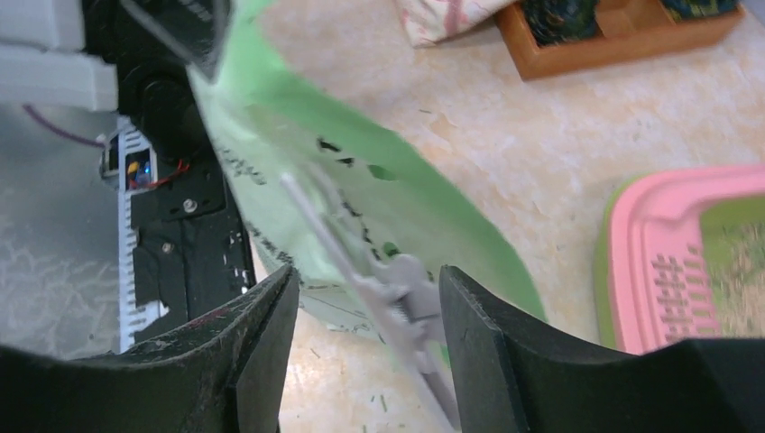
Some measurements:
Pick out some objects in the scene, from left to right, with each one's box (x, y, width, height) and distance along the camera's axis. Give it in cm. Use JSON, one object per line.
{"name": "brown wooden box", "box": [495, 0, 250, 80], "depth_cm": 50.7}
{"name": "pink plastic basket", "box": [609, 165, 156, 189], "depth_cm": 28.2}

